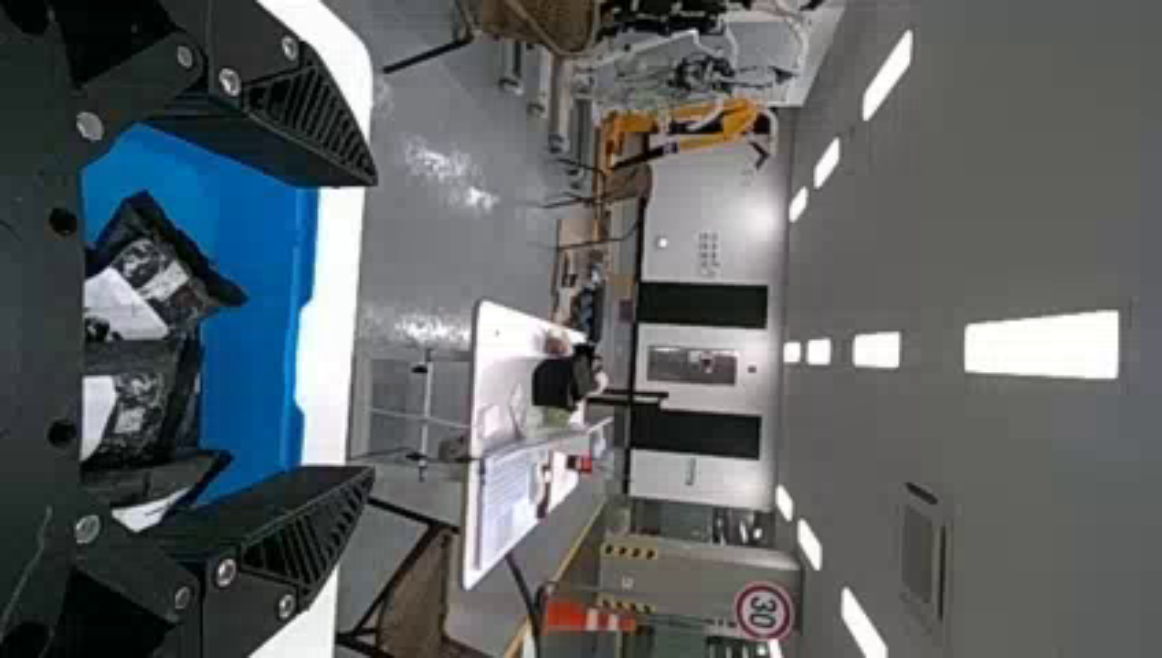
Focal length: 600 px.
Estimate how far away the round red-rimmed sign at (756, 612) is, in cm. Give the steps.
Physical size ≈ 45.4 cm
Endpoints: (735, 612), (793, 612)
Size in pixels = 793 - 735 = 58 px
Depth = focal length × physical size / size in pixels = 600 × 45.4 / 58 = 469.7 cm
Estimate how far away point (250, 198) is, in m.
0.448
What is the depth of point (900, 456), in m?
4.333
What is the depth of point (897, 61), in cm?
481.6
